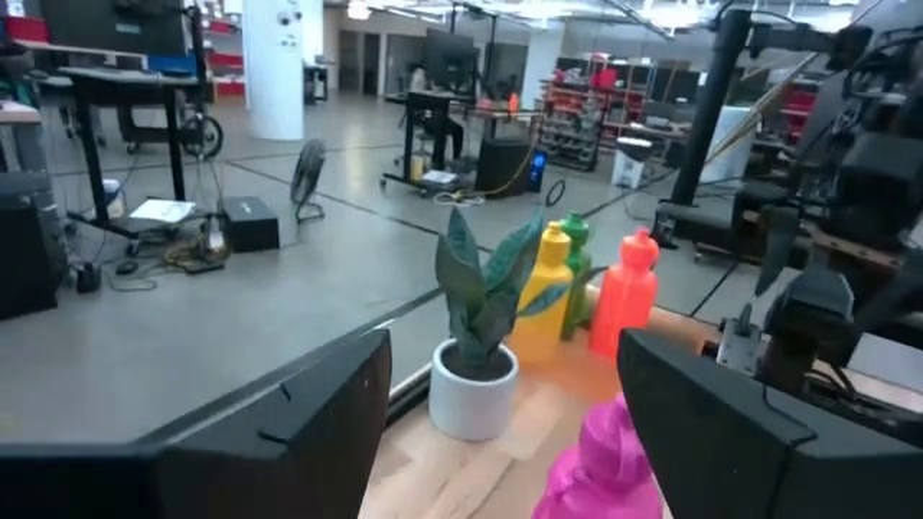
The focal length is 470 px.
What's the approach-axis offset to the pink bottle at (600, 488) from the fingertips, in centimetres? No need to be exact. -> 12 centimetres ahead.
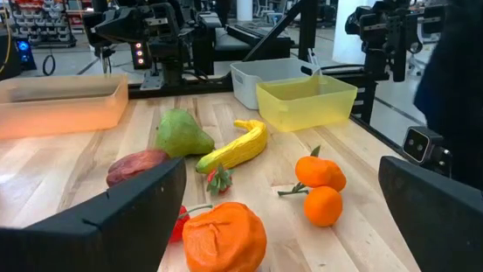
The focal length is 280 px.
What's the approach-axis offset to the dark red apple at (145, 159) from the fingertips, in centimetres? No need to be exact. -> 21 centimetres ahead.
